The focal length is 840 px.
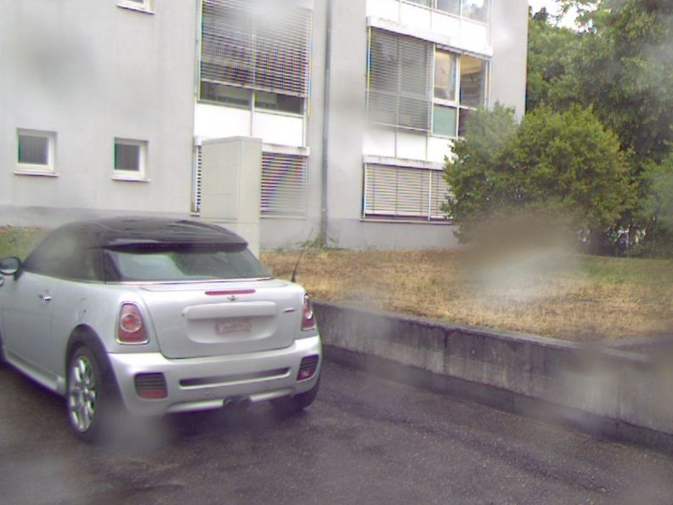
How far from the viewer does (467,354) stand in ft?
20.4

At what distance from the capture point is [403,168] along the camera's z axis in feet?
67.4

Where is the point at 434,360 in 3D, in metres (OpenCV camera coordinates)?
(0.77, 0.81, 6.50)

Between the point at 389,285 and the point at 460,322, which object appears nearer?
the point at 460,322

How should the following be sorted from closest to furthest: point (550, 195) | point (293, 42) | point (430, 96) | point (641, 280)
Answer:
point (641, 280), point (550, 195), point (293, 42), point (430, 96)

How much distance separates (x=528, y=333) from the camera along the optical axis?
572 cm

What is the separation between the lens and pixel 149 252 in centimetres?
554

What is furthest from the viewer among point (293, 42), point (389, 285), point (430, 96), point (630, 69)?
point (630, 69)

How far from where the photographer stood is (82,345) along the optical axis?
5.40 metres

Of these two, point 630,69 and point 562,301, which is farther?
point 630,69

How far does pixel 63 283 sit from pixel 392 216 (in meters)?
15.1

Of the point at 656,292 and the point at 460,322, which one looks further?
the point at 656,292

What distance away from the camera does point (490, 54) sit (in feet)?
73.7

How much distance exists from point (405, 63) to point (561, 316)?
14.7 m

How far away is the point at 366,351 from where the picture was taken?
7.29m

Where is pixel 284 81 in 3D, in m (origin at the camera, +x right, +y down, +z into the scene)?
(-1.09, -3.56, 18.26)

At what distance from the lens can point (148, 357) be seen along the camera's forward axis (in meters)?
5.51

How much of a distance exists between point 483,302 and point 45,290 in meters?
4.10

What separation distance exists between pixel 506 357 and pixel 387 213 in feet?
47.7

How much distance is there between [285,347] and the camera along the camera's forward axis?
607 cm

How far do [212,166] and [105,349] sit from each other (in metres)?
5.64

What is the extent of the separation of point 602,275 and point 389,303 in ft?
17.7

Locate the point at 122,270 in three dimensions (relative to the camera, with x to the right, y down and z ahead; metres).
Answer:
(-1.36, 0.11, 5.64)
